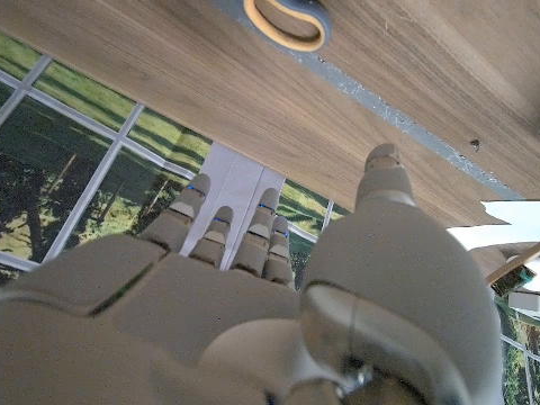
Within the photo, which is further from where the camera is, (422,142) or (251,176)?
(251,176)

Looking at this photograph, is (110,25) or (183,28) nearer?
(183,28)

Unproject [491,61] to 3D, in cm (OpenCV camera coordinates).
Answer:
(16.3, -9.6, 18.2)

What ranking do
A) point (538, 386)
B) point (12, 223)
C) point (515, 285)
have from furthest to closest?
point (538, 386) → point (12, 223) → point (515, 285)

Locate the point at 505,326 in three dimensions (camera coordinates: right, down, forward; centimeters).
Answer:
(66.4, 32.4, 66.8)

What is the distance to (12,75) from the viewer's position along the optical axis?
367 millimetres

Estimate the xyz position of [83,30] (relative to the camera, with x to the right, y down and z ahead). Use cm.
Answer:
(-21.4, -18.3, 30.4)

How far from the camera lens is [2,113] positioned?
0.356m

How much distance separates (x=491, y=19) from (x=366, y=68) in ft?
0.277

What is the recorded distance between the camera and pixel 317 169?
0.421m

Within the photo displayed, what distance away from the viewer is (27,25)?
32.9cm

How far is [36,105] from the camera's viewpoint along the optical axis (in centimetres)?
37.1

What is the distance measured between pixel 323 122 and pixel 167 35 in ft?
0.618

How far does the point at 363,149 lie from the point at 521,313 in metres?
0.838

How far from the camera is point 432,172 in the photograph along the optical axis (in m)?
0.324

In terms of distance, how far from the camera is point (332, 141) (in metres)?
0.336

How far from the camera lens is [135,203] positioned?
40.2 cm

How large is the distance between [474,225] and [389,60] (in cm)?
35.9

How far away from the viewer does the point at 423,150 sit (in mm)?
292

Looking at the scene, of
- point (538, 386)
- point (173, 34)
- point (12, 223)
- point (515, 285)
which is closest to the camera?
point (515, 285)

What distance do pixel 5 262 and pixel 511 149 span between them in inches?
23.92

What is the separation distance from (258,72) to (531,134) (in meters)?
0.267

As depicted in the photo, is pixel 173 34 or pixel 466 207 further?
pixel 466 207
